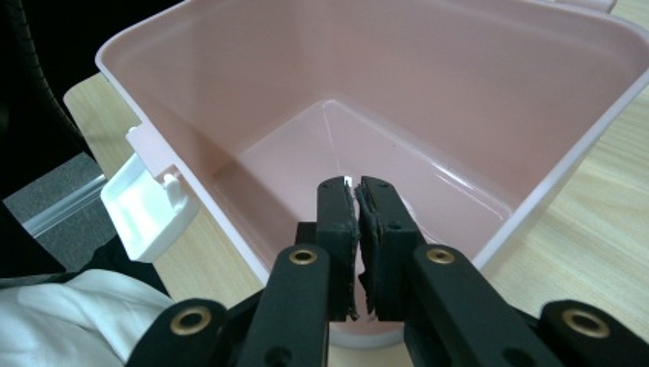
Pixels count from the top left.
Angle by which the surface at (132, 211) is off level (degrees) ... 8
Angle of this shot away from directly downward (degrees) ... 38
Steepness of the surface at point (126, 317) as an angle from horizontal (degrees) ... 21
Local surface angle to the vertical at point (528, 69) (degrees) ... 0
